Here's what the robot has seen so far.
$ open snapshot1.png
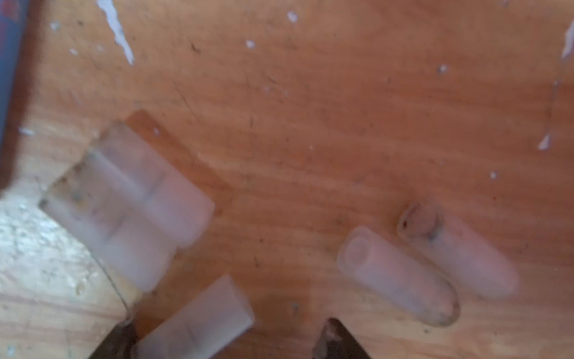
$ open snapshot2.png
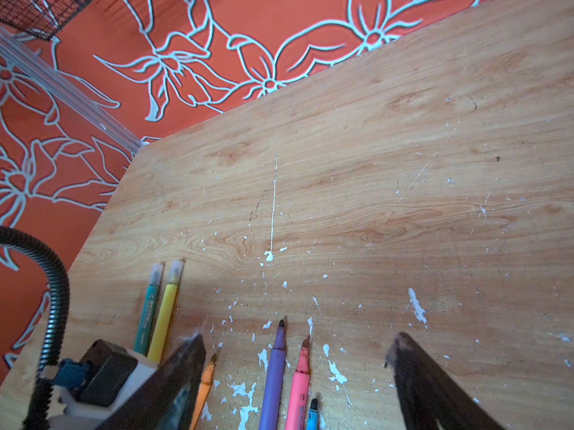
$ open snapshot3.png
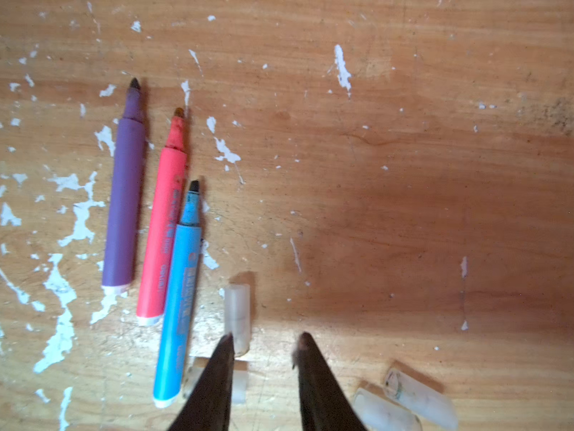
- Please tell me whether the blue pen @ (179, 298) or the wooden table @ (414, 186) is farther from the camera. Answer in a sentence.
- Measured from the camera, the farther of the blue pen @ (179, 298) and the wooden table @ (414, 186) is the wooden table.
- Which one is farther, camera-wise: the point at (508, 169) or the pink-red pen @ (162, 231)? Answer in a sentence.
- Of the point at (508, 169) and the pink-red pen @ (162, 231), the more remote from the camera is the point at (508, 169).
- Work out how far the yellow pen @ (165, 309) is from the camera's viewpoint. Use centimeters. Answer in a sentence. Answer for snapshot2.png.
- Measured from the camera, the yellow pen @ (165, 309) is 35.0cm away.
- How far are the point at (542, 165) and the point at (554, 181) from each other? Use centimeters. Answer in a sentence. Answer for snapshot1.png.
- The distance of the point at (542, 165) from the point at (554, 181) is about 0.8cm.
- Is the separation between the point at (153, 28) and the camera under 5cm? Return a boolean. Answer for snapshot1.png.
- false
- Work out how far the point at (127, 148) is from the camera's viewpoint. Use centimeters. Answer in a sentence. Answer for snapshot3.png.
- From the lens, the point at (127, 148) is about 13.5cm away.
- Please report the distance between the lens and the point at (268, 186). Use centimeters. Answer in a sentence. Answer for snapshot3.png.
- From where the picture was taken, the point at (268, 186) is about 15.3cm away.
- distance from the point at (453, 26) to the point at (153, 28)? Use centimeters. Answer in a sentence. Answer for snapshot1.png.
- Measured point to point, the point at (453, 26) and the point at (153, 28) are 9.4cm apart.
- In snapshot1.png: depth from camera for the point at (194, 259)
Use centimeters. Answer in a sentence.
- The z-distance from the camera to the point at (194, 259) is 9.5cm.
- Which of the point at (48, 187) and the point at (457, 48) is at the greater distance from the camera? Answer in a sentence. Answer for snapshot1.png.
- Between the point at (48, 187) and the point at (457, 48), the object deeper in the scene is the point at (457, 48).
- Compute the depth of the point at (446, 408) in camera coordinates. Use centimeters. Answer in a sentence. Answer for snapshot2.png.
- The scene depth at the point at (446, 408) is 6.1cm.
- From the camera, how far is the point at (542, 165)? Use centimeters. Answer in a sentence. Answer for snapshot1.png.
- In camera coordinates, the point at (542, 165) has a depth of 12.8cm.
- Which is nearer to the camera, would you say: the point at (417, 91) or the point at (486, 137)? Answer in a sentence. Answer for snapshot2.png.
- Looking at the point at (417, 91) and the point at (486, 137), what sits nearer the lens is the point at (486, 137).
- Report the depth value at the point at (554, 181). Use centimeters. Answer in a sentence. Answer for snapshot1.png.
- The depth of the point at (554, 181) is 13.0cm.
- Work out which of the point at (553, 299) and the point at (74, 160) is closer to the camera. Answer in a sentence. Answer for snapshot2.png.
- Of the point at (74, 160) and the point at (553, 299), the one nearer the lens is the point at (553, 299).
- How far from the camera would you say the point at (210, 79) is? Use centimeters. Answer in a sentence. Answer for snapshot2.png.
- The scene depth at the point at (210, 79) is 56.7cm.
